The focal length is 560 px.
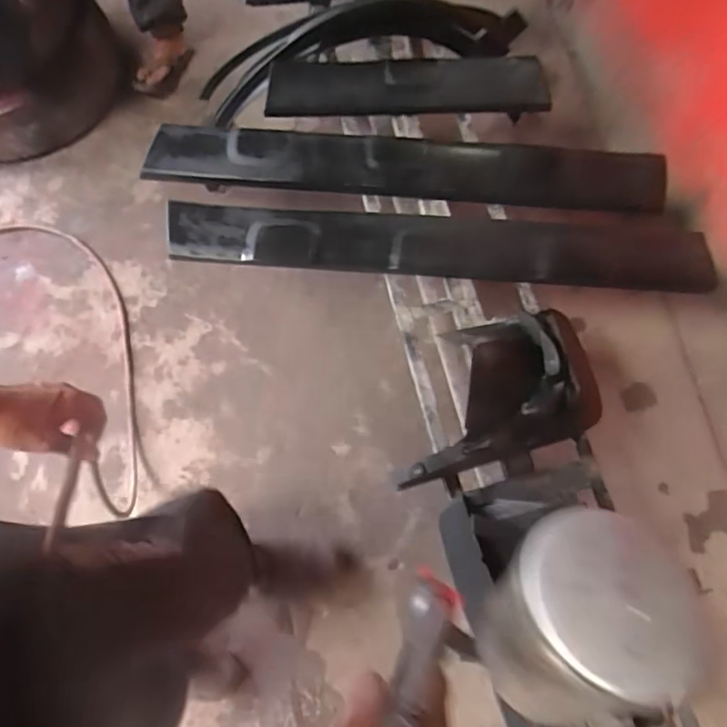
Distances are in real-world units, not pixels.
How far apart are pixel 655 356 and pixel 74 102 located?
5.159ft

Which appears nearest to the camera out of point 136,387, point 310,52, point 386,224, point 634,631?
point 634,631

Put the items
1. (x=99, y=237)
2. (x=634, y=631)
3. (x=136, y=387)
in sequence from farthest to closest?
(x=99, y=237) > (x=136, y=387) > (x=634, y=631)

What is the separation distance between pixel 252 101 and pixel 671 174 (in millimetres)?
1053

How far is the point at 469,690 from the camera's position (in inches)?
45.15

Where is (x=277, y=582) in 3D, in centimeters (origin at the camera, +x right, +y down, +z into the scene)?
(-18.0, 46.1, 118.5)

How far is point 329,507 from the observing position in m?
1.267

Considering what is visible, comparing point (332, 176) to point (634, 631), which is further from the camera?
point (332, 176)

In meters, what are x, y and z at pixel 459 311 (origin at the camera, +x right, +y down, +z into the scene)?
(0.179, -0.097, 1.056)

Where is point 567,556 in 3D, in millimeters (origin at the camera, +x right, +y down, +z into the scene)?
(92, 88, 258)

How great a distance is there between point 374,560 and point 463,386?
424 millimetres

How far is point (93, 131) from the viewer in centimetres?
157.8

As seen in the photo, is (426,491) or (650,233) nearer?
(650,233)

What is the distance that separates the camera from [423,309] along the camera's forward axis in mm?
1053

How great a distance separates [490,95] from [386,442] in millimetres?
770

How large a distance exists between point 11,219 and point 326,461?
1052 mm

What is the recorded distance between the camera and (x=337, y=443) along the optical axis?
4.263ft

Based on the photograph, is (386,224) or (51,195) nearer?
(386,224)

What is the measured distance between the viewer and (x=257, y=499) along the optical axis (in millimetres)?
1264

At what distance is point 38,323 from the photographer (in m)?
1.367

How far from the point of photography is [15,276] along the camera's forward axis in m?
1.416

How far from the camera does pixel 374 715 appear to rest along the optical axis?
30.9cm

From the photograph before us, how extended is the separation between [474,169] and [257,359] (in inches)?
25.94
